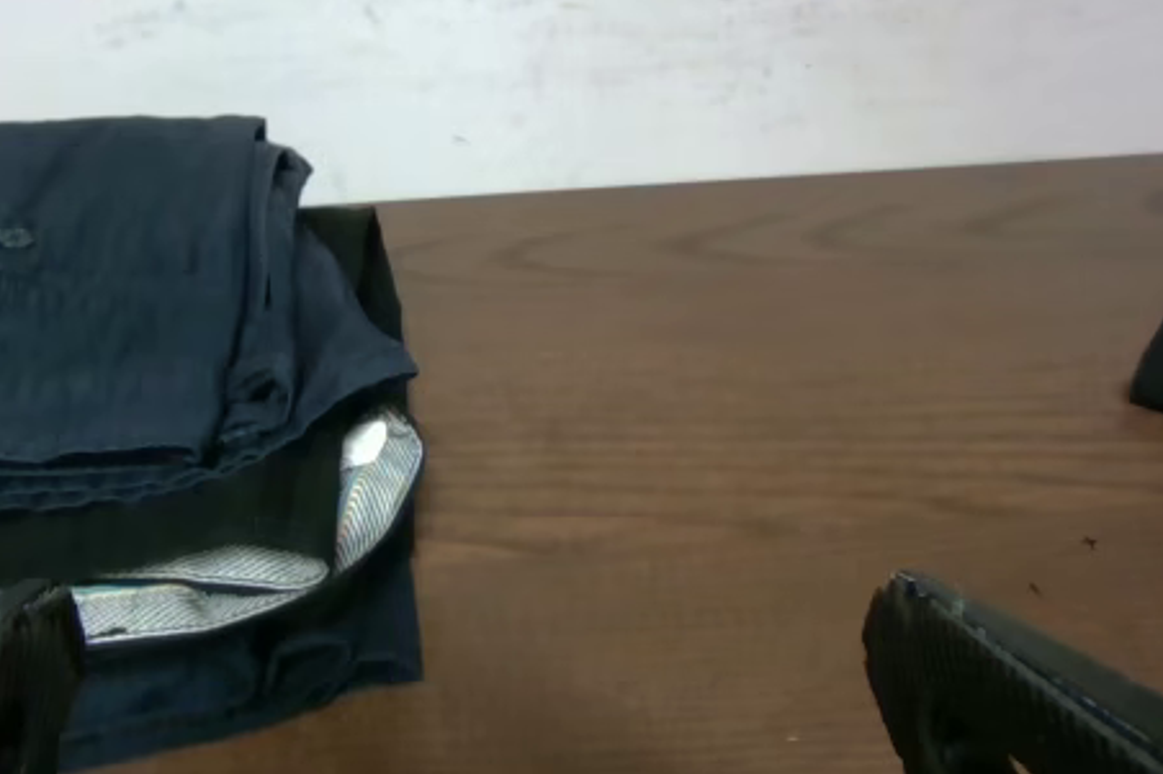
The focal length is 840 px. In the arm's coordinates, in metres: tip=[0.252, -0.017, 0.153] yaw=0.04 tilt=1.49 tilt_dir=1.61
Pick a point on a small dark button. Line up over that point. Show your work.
Small dark button: at (16, 240)
Where the gripper would land: below the image
Offset right in the image ≈ -0.178 m
Offset up in the image ≈ 0.226 m
Image right, in the arm's axes = (cos(yaw), sin(yaw)) = (cos(0.04), sin(0.04)) = (0.999, 0.040)
Image up, in the arm's axes = (-sin(yaw), cos(yaw)) = (-0.040, 0.999)
Move = offset right × image right + offset up × image up = -0.178 × (0.999, 0.040) + 0.226 × (-0.040, 0.999) = (-0.187, 0.219) m
New position = tip + move = (0.252, -0.017) + (-0.187, 0.219) = (0.065, 0.202) m
Distance to move = √((-0.187)² + 0.219²) = 0.288 m
Lined up already (within 0.02 m)? 0.288 ≥ 0.02, so no
